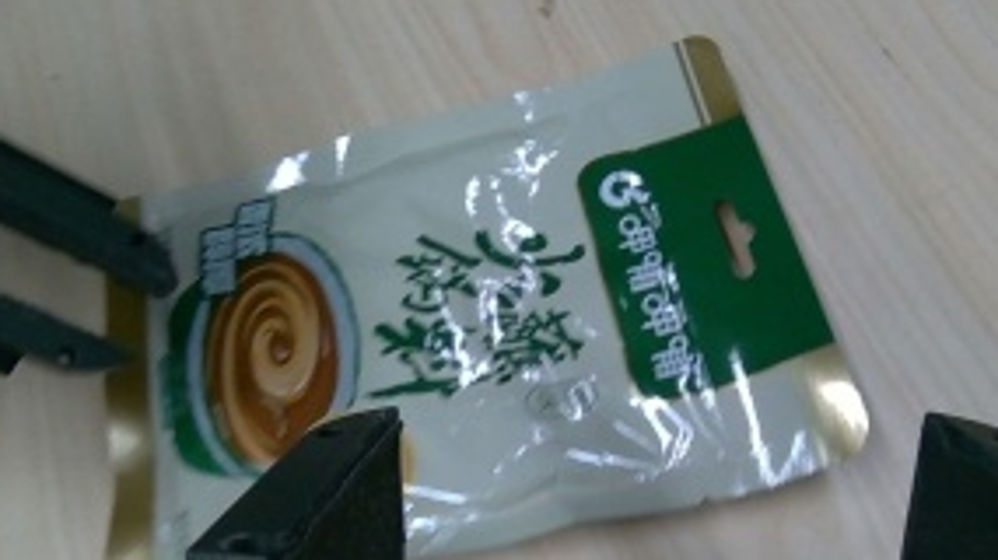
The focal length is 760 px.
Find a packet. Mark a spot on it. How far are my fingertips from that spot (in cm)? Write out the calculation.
Where the fingertips would meet: pixel (640, 443), depth ~ 11.2 cm
Packet: pixel (513, 267), depth ~ 20.2 cm
Ahead = object depth - fingertip depth = 20.2 - 11.2 = 9.0 cm
Right of the fingertips ~ -2.7 cm
Down from the fingertips ~ -4.1 cm
Total distance = sqrt(ahead**2 + right**2 + down**2) = sqrt(9.0**2 + (-2.7)**2 + (-4.1)**2) = 10.3 cm
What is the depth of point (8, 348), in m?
0.154
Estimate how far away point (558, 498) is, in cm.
19.0
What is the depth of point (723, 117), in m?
0.209
